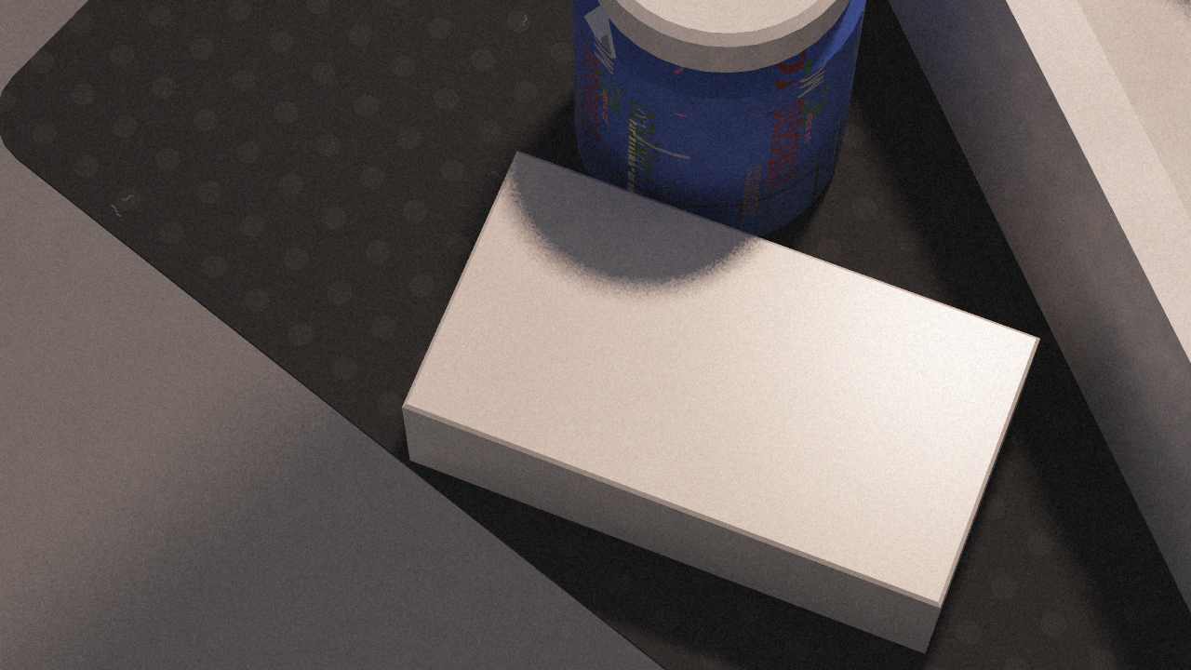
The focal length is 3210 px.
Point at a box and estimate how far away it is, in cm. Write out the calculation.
Pixel: (718, 399)
Edges: (451, 298), (982, 496)
Size in the image = √((982 − 451)² + (496 − 298)²) = 567 px
Physical size ≈ 11.8 cm
Distance = focal length × physical size ÷ size in the image = 3210 × 11.8 ÷ 567 = 66.8 cm
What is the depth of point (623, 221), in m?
0.683
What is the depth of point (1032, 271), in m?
0.708
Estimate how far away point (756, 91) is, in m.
0.645
